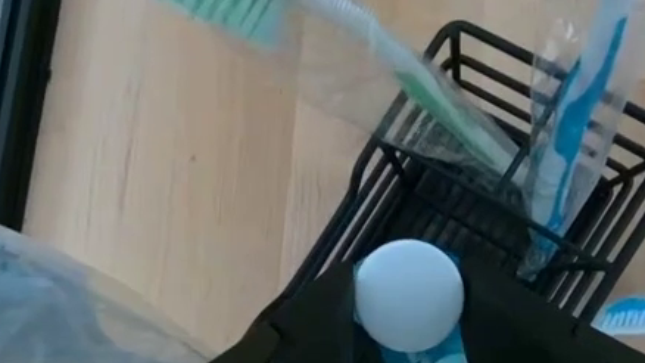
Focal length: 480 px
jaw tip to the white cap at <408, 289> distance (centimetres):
2
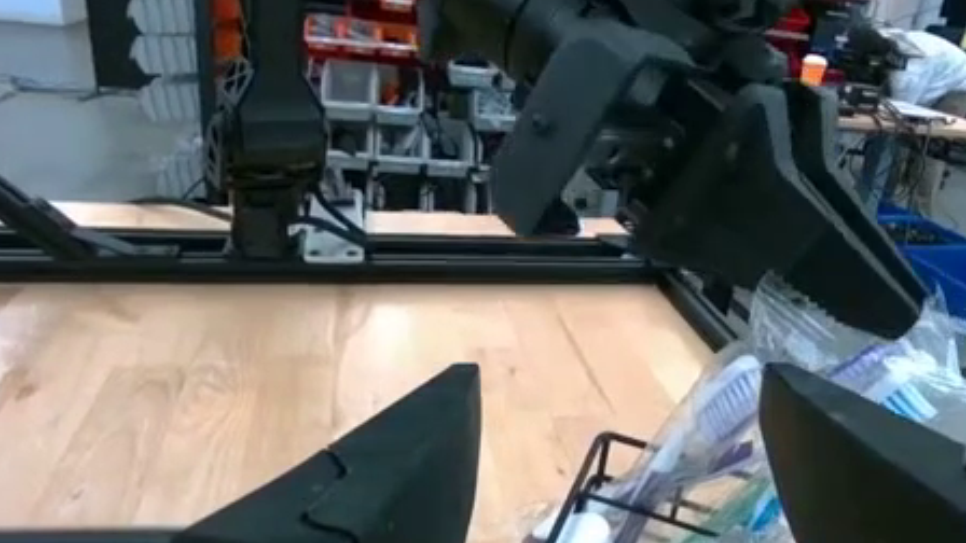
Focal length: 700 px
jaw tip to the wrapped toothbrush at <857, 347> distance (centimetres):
12
